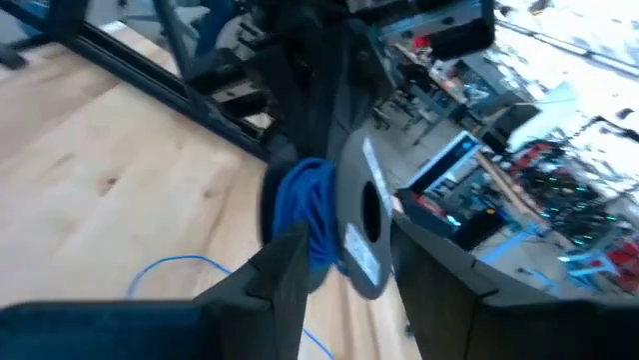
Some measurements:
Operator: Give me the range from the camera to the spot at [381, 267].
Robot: 137mm.
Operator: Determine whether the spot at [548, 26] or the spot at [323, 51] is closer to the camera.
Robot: The spot at [323, 51].
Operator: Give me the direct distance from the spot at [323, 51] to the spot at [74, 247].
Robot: 292mm.
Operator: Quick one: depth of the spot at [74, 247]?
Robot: 294mm.
